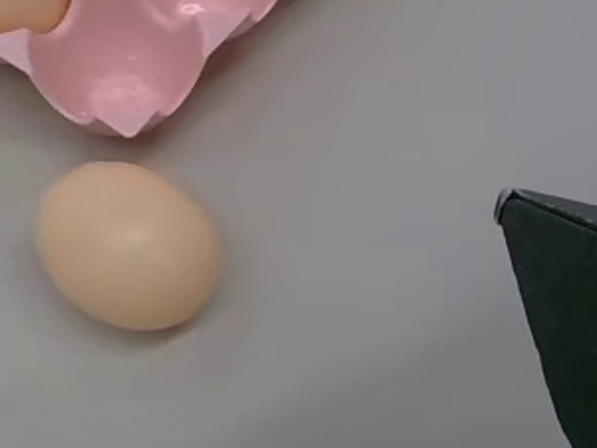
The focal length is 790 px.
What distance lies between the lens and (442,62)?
267 millimetres

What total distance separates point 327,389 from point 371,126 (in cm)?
8.8

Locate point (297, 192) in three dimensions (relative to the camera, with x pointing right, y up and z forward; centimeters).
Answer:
(-0.1, 0.9, 22.8)

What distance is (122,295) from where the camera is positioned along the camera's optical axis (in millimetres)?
180

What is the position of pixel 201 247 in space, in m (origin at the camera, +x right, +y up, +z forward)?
(-0.024, -0.006, 0.190)

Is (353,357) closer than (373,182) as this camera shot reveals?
Yes

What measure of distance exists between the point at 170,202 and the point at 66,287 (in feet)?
0.106

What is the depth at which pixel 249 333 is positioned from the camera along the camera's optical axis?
200mm

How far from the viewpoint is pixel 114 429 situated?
0.594 ft

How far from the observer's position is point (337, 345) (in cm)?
20.2

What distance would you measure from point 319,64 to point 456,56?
4.7cm

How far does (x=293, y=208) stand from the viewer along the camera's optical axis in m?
0.224

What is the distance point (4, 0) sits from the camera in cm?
20.7

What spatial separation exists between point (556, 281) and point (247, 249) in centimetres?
12.5

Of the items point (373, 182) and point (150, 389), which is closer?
point (150, 389)

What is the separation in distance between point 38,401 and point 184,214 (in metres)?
0.056

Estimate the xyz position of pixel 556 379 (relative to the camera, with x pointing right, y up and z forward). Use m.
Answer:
(0.029, -0.018, 0.098)

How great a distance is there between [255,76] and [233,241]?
0.064 metres

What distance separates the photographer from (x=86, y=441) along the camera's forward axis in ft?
0.584

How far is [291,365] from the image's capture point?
0.197 metres
